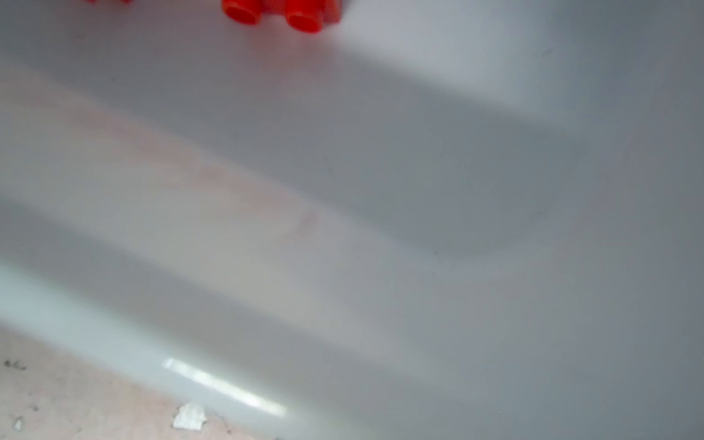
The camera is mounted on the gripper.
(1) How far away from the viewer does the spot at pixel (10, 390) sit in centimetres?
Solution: ~10.4cm
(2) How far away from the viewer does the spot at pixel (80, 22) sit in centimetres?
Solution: ~9.2cm
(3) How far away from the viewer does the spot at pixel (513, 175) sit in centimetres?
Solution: ~8.8cm
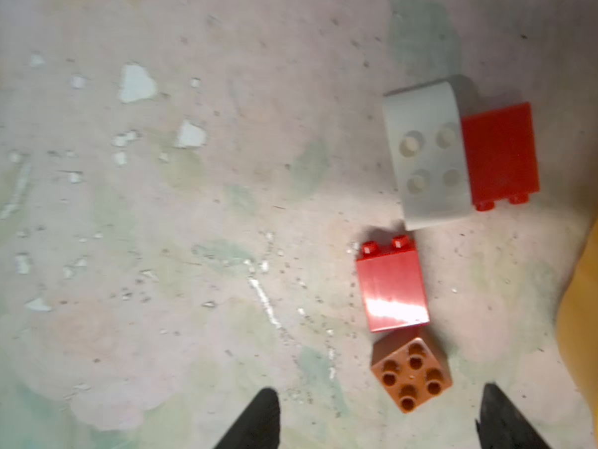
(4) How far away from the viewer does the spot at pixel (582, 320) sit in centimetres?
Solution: ~12.4cm
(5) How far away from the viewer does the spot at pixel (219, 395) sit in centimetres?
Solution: ~22.6cm
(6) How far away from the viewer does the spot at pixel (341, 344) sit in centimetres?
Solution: ~19.5cm
